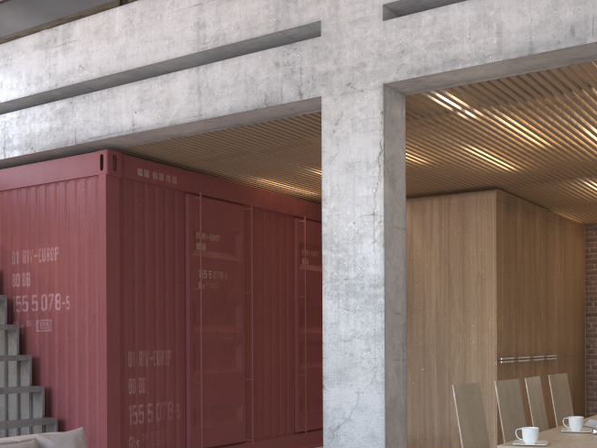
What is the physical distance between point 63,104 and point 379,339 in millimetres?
4012

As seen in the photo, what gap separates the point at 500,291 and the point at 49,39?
5467 millimetres

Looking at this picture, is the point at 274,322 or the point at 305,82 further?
the point at 274,322

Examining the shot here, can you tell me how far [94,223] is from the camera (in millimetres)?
7623

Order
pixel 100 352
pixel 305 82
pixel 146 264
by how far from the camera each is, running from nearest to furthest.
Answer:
pixel 305 82 → pixel 100 352 → pixel 146 264

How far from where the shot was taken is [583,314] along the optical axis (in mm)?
12152

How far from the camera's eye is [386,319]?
562 cm

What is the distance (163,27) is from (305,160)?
1.93 metres

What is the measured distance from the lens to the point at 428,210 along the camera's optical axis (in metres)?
9.85

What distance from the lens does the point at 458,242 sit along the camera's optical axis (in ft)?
31.4

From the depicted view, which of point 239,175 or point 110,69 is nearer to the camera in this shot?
point 110,69

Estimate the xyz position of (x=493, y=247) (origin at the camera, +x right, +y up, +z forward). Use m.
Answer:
(2.28, -0.27, 9.29)

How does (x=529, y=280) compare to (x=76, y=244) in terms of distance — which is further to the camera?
(x=529, y=280)

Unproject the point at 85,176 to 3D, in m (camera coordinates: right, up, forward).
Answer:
(-1.96, 0.42, 7.73)

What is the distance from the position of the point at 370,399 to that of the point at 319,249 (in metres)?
4.82

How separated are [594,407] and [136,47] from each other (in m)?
8.86

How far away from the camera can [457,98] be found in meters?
6.22

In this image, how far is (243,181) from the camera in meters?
9.34

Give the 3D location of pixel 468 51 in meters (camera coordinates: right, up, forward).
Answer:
(1.13, 1.13, 5.47)

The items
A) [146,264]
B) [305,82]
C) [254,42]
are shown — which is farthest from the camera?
[146,264]

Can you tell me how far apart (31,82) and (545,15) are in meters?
5.05

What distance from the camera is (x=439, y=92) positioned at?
602cm

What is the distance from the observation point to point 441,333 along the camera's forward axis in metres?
9.54
